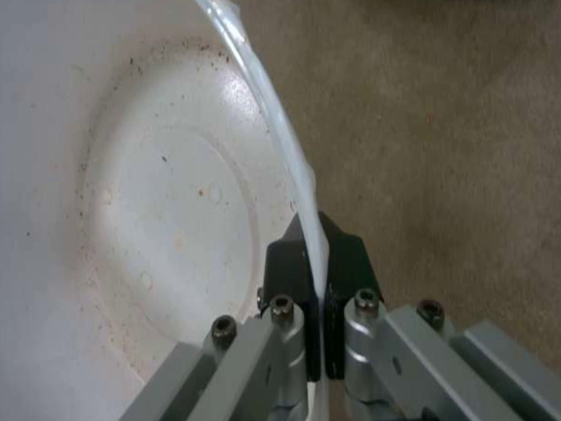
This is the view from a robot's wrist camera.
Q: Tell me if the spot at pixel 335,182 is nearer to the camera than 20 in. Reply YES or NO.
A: NO.
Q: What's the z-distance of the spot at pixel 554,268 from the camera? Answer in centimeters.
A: 55 cm.
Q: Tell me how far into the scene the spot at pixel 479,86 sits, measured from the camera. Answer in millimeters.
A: 568 mm.
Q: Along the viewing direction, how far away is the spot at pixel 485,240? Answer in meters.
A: 0.59 m.
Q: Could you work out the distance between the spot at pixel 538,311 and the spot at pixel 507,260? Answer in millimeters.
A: 89 mm.
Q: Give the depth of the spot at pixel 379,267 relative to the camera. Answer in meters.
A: 0.69 m.
